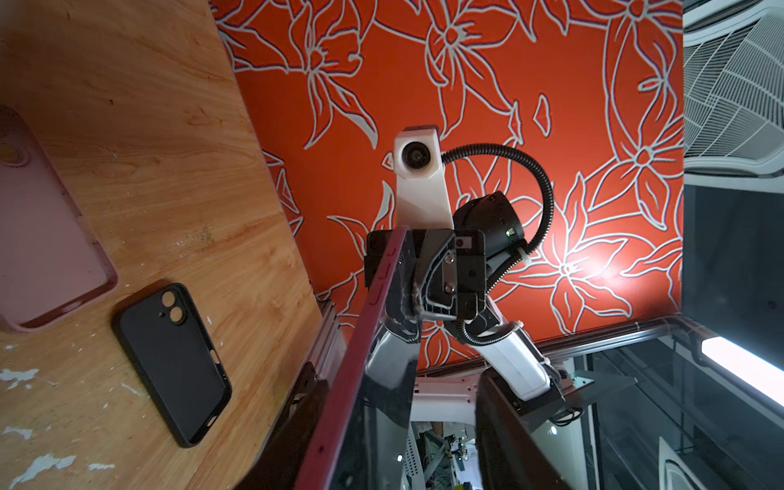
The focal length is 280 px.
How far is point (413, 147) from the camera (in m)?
0.205
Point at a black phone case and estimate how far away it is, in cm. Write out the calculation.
Pixel: (174, 360)
Edges: (143, 298), (214, 421)
Apparent span = √((214 − 143)² + (421 − 298)²) = 142 px
Physical span ≈ 15.1 cm
Depth = focal length × physical span / apparent span = 280 × 15.1 / 142 = 29.8 cm
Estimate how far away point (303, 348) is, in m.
0.553
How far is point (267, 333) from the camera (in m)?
0.449
